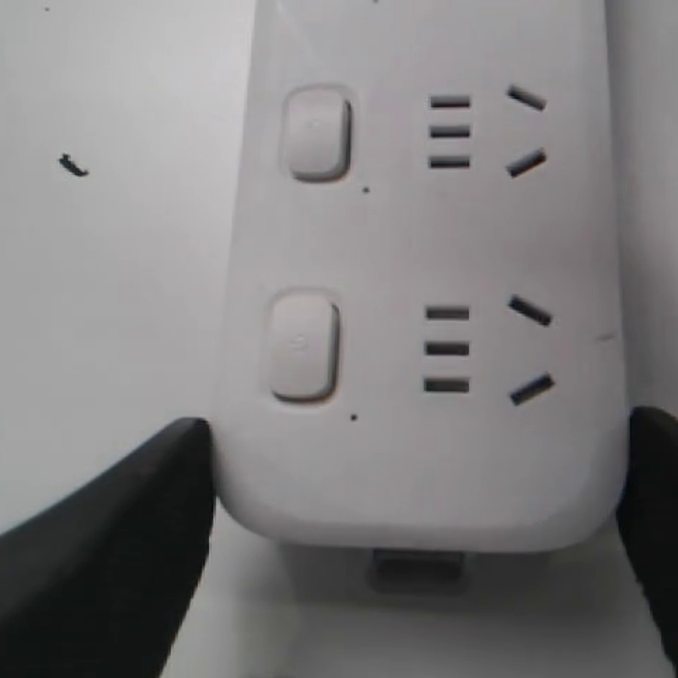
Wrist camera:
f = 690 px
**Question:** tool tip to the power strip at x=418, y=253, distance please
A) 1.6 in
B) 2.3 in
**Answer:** A) 1.6 in

